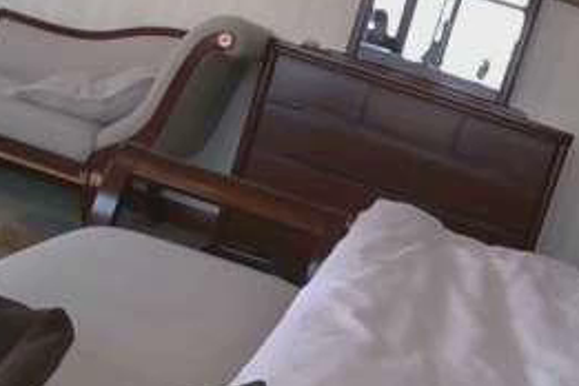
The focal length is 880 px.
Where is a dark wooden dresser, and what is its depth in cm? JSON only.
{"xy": [344, 131], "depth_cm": 312.6}
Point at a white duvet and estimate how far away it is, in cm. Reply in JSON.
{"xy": [440, 351], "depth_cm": 87.8}
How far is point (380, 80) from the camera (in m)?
3.100
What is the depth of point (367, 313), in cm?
89.0
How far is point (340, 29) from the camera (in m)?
3.564
